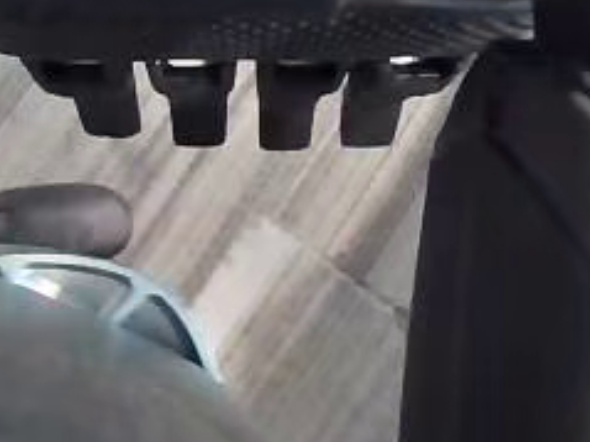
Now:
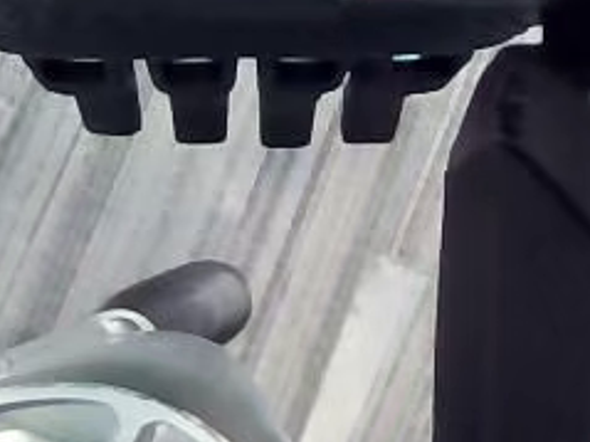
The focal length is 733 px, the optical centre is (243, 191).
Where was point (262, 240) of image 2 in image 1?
[156, 178]
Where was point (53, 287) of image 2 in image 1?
out of view
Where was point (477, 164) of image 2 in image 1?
on the gripper
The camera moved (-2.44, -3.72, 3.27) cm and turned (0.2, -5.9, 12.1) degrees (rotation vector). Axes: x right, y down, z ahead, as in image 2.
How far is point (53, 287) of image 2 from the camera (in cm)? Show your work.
Same point in image 1: out of view, so can't triangulate
Estimated depth ≈ 53.5 cm
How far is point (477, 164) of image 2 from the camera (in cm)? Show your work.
Same point in image 1: it moves with the camera, so can't triangulate
Estimated depth ≈ 6.7 cm
